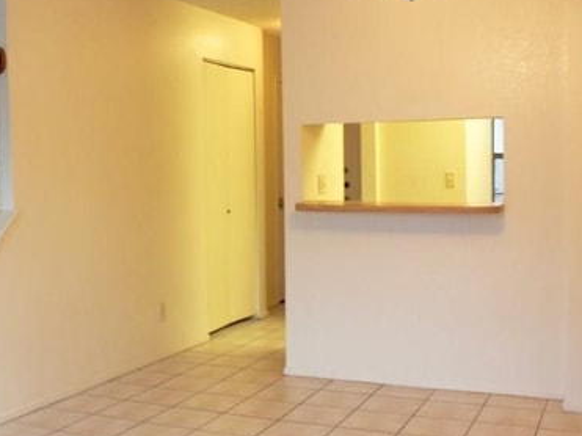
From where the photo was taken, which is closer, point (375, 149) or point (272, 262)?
point (375, 149)

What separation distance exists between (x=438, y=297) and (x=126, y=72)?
220cm

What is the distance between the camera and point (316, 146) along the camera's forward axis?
490cm

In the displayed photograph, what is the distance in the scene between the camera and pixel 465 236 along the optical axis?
175 inches

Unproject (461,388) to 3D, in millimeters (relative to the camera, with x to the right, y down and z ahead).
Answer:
(908, 909, 4517)

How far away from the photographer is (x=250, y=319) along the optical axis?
6.50 metres

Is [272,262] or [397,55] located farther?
[272,262]

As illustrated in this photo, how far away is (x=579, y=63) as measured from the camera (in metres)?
4.04

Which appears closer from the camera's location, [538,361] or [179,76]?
[538,361]

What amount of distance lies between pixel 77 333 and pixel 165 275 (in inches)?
36.7

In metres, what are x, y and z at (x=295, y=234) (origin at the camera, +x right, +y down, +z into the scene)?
(0.03, 0.09, 4.77)

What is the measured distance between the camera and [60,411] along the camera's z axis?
4.11 meters

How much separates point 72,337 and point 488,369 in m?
2.22

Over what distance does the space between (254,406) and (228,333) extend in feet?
5.96

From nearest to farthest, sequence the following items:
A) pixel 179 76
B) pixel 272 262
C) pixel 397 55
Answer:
1. pixel 397 55
2. pixel 179 76
3. pixel 272 262

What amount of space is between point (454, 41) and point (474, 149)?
4.07 ft

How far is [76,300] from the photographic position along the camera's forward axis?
441 cm

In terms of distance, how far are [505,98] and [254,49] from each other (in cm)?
259

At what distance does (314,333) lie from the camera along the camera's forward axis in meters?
4.80

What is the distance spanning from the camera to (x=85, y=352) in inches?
177

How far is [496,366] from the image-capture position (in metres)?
4.44

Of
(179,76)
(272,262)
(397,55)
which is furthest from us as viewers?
(272,262)

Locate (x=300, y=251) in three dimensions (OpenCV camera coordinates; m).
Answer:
(0.05, 0.19, 4.78)
